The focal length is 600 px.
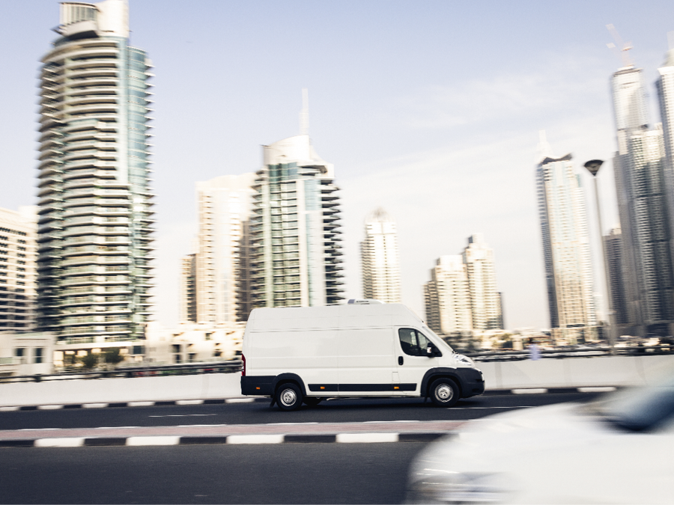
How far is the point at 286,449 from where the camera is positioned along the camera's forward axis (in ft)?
27.2

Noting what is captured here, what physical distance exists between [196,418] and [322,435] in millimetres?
4784

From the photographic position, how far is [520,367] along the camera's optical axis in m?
18.0

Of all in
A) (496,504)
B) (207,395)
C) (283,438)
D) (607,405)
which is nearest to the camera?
(496,504)

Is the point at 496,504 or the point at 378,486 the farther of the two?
the point at 378,486

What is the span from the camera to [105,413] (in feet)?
49.9

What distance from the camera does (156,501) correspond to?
18.6 feet

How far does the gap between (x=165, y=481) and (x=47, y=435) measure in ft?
17.2

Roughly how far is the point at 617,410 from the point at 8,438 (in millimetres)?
9882

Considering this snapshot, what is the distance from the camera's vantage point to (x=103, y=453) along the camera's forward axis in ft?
28.1

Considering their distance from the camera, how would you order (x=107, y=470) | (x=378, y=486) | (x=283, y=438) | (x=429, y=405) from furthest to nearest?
(x=429, y=405) > (x=283, y=438) > (x=107, y=470) > (x=378, y=486)

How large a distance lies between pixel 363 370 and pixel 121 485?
7523 mm

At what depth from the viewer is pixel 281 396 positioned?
13661 mm

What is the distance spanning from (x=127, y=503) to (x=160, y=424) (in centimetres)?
630

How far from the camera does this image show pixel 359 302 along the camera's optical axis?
46.9 ft

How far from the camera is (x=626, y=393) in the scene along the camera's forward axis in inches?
160

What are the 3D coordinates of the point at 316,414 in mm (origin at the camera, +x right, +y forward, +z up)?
(-440, 12777, -3458)

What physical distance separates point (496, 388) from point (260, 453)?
36.5ft

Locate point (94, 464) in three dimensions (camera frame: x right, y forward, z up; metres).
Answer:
(-3.12, 7.69, -2.74)

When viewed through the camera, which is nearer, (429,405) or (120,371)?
(429,405)

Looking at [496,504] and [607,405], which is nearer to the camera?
[496,504]

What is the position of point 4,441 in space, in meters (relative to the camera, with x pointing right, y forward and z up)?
(-5.42, 9.73, -3.08)

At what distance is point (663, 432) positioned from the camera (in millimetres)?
3102
